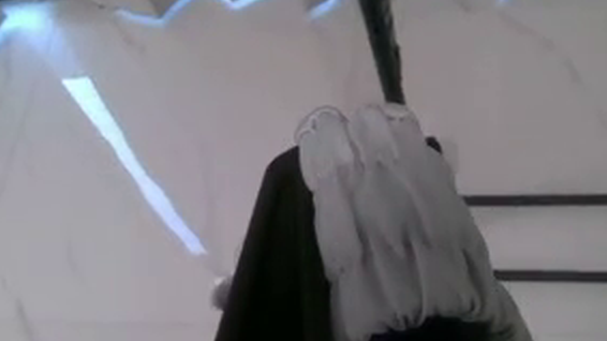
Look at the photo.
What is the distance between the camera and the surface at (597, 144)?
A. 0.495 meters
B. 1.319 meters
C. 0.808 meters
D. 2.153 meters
B

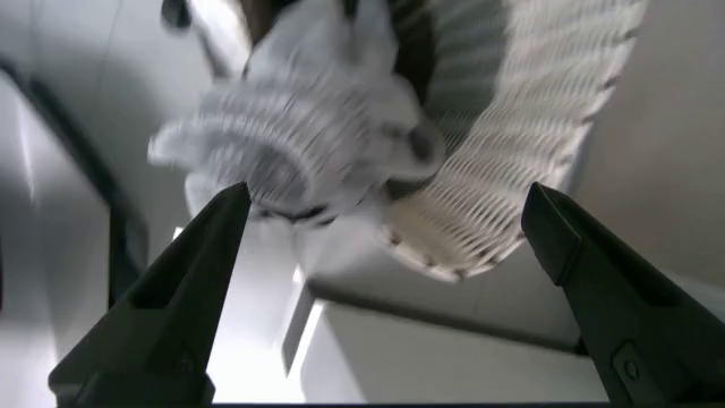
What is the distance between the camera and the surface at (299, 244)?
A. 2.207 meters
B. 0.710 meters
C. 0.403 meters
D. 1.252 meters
B

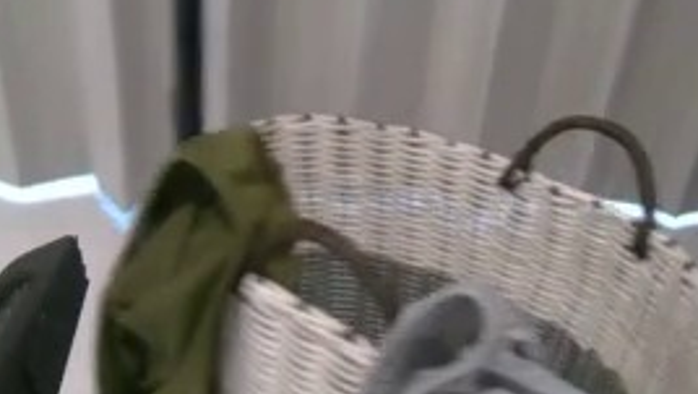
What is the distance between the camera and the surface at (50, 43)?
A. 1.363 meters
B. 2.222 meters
A

